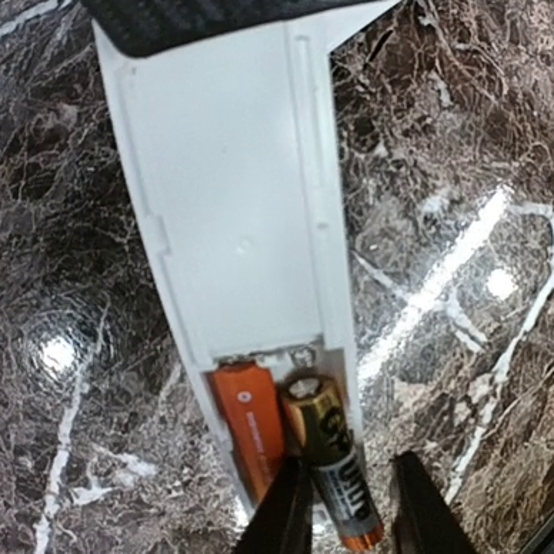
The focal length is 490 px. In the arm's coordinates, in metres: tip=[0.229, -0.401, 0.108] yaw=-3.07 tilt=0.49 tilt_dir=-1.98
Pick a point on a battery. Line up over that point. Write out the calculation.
Battery: at (313, 404)
Going straight down, the gripper lands at: (352, 473)
Error right in the picture ~ -0.009 m
Error up in the picture ~ 0.022 m
Picture right, in the arm's axes = (cos(yaw), sin(yaw)) = (cos(-3.07), sin(-3.07)) = (-0.997, -0.072)
Picture up, in the arm's axes = (-sin(yaw), cos(yaw)) = (0.072, -0.997)
Move = error right * picture right + error up * picture up = -0.009 * (-0.997, -0.072) + 0.022 * (0.072, -0.997) = (0.011, -0.021) m
Goal = tip + move = (0.229, -0.401) + (0.011, -0.021) = (0.240, -0.422) m
Distance to move = sqrt(0.011**2 + (-0.021)**2) = 0.024 m
Lined up before moving (within 0.02 m)? 0.024 >= 0.02, so no
